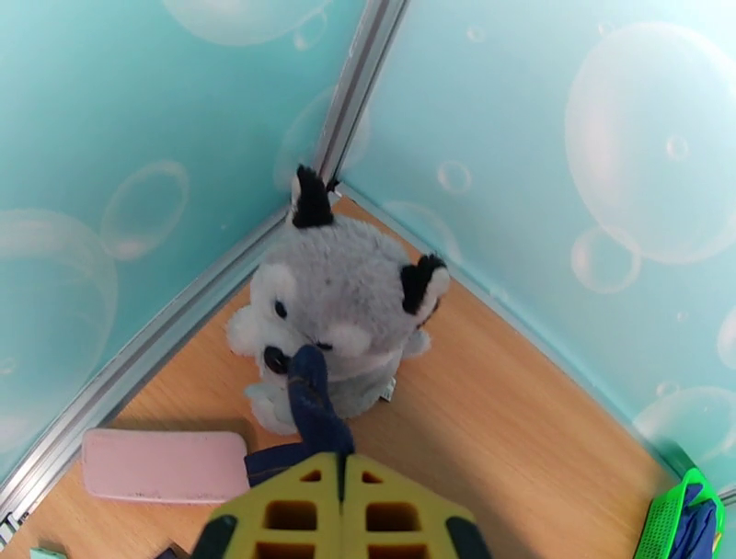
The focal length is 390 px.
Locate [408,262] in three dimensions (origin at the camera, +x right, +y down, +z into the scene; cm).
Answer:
(3.7, -1.2, 22.9)

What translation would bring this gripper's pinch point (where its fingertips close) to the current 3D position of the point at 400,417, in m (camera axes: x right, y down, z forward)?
(0.057, 0.098, 0.310)

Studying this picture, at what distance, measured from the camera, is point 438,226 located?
534mm

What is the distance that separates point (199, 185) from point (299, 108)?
0.488ft

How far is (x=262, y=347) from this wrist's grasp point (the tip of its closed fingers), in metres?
0.148

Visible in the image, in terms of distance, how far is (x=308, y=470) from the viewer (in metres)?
0.079

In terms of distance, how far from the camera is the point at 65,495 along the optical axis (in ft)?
0.814

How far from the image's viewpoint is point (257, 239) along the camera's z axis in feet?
1.673

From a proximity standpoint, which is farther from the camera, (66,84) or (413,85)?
(413,85)

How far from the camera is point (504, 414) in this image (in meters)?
0.437

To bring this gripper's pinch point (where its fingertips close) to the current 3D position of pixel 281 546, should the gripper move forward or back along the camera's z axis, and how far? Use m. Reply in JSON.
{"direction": "back", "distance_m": 0.034}

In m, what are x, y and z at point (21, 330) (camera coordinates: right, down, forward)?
(-0.261, 0.038, 0.220)

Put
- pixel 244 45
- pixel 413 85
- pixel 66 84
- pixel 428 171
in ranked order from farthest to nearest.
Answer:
1. pixel 428 171
2. pixel 413 85
3. pixel 244 45
4. pixel 66 84

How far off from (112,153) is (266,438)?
0.287 m

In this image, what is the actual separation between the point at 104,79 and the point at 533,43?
1.262ft

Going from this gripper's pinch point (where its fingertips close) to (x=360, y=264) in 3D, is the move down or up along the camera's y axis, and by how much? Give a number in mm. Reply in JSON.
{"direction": "up", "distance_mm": 59}

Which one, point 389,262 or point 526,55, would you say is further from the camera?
point 526,55

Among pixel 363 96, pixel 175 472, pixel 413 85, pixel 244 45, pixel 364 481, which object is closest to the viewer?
pixel 364 481

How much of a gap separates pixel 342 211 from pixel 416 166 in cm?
11.7

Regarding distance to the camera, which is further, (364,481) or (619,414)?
(619,414)

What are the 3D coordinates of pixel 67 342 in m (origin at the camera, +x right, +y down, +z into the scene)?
(-0.264, 0.056, 0.289)

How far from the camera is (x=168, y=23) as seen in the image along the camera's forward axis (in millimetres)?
180

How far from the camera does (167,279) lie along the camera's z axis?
0.400 m

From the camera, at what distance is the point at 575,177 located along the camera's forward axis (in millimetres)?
370

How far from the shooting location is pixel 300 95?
383mm

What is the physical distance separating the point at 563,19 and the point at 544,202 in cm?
22.7

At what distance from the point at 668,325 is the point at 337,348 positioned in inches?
19.04
